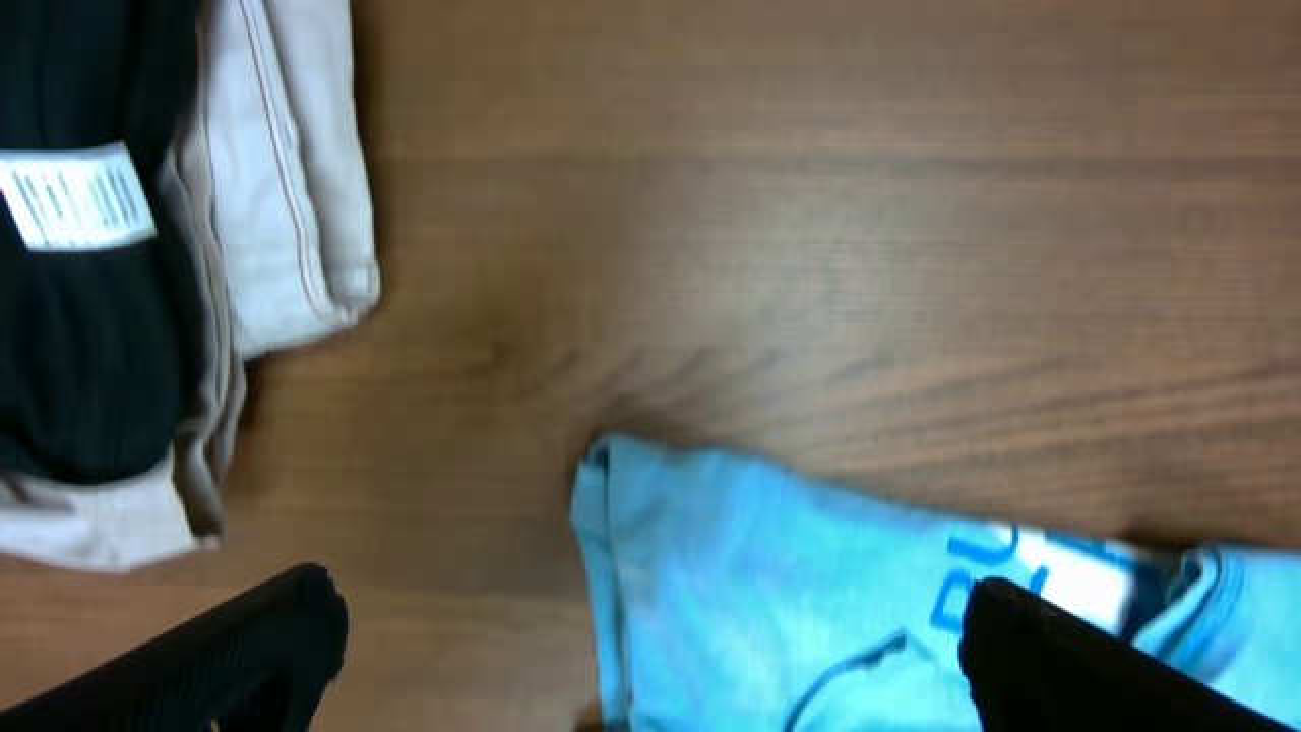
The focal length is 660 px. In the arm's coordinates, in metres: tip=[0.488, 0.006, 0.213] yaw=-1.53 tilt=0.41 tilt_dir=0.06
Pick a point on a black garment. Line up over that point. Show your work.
Black garment: at (102, 346)
Spot straight below the gripper: (655, 419)
Gap right in the image ≈ -0.178 m
Gap up in the image ≈ 0.034 m
Image right, in the arm's axes = (cos(yaw), sin(yaw)) = (cos(-1.53), sin(-1.53)) = (0.041, -0.999)
Image up, in the arm's axes = (-sin(yaw), cos(yaw)) = (0.999, 0.041)
Move = gap right × image right + gap up × image up = -0.178 × (0.041, -0.999) + 0.034 × (0.999, 0.041) = (0.027, 0.179) m
New position = tip + move = (0.488, 0.006) + (0.027, 0.179) = (0.515, 0.185) m
Length of the move = √(0.027² + 0.179²) = 0.181 m
Lined up before the move (within 0.02 m)? 0.181 ≥ 0.02, so no
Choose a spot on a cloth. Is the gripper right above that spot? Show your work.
Cloth: at (277, 139)
Spot straight below the gripper: (655, 419)
Gap right in the image ≈ -0.138 m
Gap up in the image ≈ 0.109 m
Image right, in the arm's axes = (cos(yaw), sin(yaw)) = (cos(-1.53), sin(-1.53)) = (0.041, -0.999)
Image up, in the arm's axes = (-sin(yaw), cos(yaw)) = (0.999, 0.041)
Move = gap right × image right + gap up × image up = -0.138 × (0.041, -0.999) + 0.109 × (0.999, 0.041) = (0.103, 0.142) m
New position = tip + move = (0.488, 0.006) + (0.103, 0.142) = (0.591, 0.148) m
Length of the move = √(0.103² + 0.142²) = 0.175 m
Lined up (within 0.02 m)? 0.175 ≥ 0.02, so no
